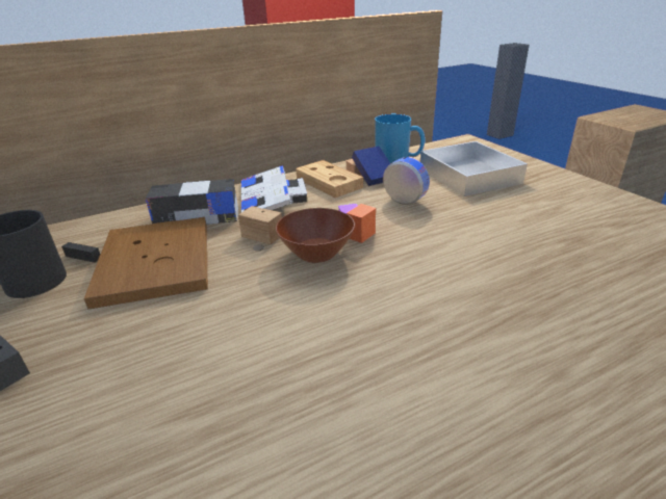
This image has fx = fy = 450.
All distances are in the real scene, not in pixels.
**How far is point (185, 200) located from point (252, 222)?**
~139 mm

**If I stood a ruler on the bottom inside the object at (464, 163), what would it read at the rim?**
~39 mm

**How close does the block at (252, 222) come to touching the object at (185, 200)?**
~43 mm

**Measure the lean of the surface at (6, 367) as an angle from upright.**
~0°

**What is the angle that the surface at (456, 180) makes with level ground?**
~90°

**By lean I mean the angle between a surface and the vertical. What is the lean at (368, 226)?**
~0°

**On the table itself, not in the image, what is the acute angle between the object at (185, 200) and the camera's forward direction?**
~83°

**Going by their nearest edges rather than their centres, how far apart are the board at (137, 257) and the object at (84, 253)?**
~6 mm

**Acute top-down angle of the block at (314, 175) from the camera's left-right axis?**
~52°

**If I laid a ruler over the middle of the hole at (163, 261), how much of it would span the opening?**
~30 mm

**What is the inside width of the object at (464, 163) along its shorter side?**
~140 mm

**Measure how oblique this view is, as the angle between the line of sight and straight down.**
~59°

